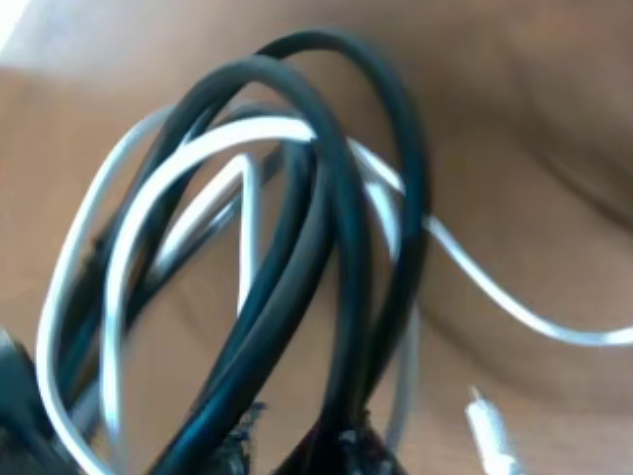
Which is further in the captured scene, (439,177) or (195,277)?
(195,277)

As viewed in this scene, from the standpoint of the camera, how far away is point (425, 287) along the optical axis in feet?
0.802

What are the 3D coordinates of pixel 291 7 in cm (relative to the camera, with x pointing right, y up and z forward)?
(-1.3, 11.2, 32.2)

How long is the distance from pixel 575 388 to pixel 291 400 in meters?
0.140

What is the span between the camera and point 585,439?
0.193 metres

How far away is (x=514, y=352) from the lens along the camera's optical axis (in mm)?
214

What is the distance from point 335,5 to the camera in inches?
11.62

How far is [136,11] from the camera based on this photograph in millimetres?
470

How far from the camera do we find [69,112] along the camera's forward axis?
57.9cm

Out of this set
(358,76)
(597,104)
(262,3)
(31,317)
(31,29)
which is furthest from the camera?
(31,29)

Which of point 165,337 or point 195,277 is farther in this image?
point 165,337

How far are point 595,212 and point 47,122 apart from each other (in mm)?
561

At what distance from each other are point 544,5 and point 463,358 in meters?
0.117

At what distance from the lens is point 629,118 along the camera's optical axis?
0.624 feet

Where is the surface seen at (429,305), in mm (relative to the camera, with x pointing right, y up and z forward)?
(40, -25, 242)

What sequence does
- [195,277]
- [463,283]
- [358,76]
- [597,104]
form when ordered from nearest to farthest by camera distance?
[597,104], [463,283], [358,76], [195,277]

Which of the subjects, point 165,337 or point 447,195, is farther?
point 165,337

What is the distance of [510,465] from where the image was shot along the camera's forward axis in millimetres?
206

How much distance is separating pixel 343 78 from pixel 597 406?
170 mm

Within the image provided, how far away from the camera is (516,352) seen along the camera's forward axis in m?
0.213

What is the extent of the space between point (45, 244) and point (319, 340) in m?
0.415

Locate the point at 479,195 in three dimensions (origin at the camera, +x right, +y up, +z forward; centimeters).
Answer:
(5.5, 1.4, 22.8)
